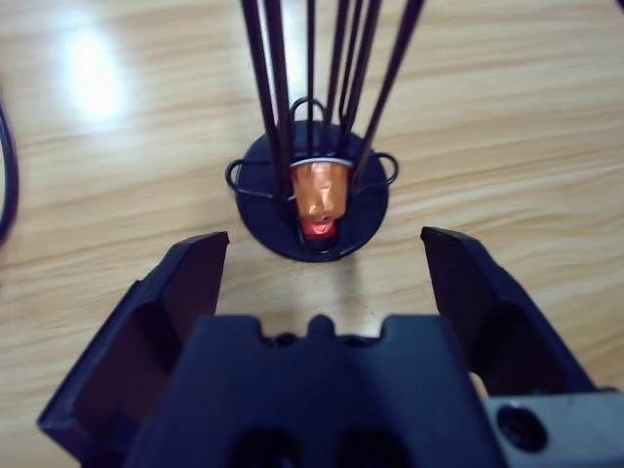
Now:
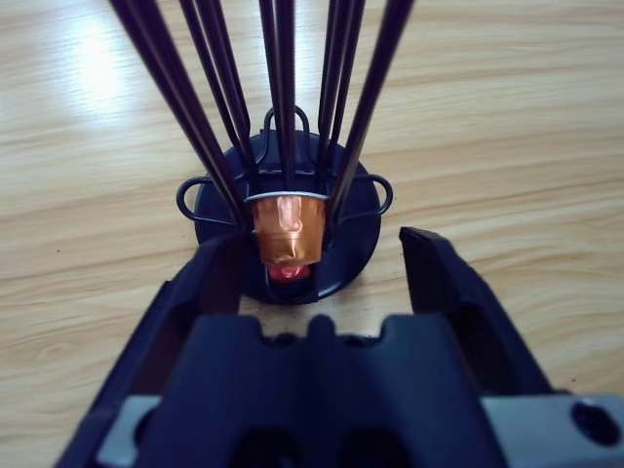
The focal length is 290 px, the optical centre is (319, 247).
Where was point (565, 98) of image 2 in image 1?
[541, 85]
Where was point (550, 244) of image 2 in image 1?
[532, 207]
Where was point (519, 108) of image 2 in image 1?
[502, 95]
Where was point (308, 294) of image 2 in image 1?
[334, 249]
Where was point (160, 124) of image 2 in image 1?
[198, 118]
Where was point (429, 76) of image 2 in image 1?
[423, 70]
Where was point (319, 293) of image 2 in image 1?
[341, 252]
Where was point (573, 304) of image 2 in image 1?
[554, 256]
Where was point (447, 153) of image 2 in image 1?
[441, 135]
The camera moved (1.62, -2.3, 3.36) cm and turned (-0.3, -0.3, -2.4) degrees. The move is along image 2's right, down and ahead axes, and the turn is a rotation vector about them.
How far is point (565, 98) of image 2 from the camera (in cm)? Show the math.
In image 1: (541, 85)
Lens distortion: small
Corrected for the turn = (541, 85) rotated by (0.3, 0.3, 2.4) degrees = (551, 92)
Parallax in x = 551 - 565 = -14 px
Pixels from centre = 551 - 319 = 232 px
Depth = (focal length · move right - pixels from centre · move ahead) / parallax = (290 · 1.62 - 232 · 3.36) / (-14) = (469.8 - 779.52) / (-14) = -309.72 / (-14) = 22.1 cm
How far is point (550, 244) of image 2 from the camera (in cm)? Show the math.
In image 1: (532, 207)
Lens distortion: small
Corrected for the turn = (532, 207) rotated by (0.3, 0.3, 2.4) degrees = (536, 214)
Parallax in y = 214 - 244 = -30 px
Pixels from centre = 214 - 247 = -33 px
Depth = (focal length · move down - pixels from centre · move ahead) / parallax = (290 · (-2.3) - (-33) · 3.36) / (-30) = (-667 - (-110.88)) / (-30) = -556.12 / (-30) = 18.5 cm
